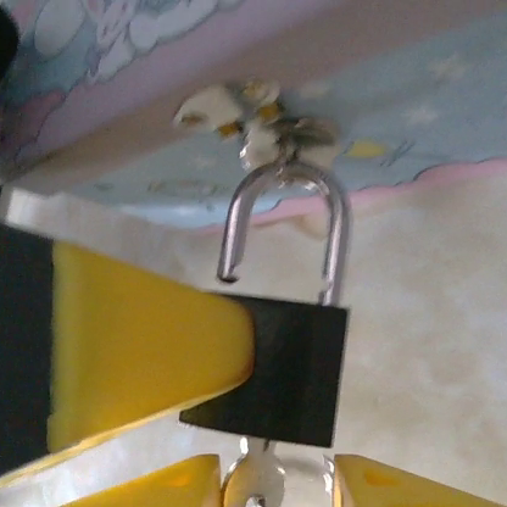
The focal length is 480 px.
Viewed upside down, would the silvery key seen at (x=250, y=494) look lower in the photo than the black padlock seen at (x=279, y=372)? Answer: no
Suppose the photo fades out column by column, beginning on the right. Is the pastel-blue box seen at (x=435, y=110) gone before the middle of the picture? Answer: yes
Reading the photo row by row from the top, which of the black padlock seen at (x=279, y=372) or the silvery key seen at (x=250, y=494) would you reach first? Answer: the black padlock
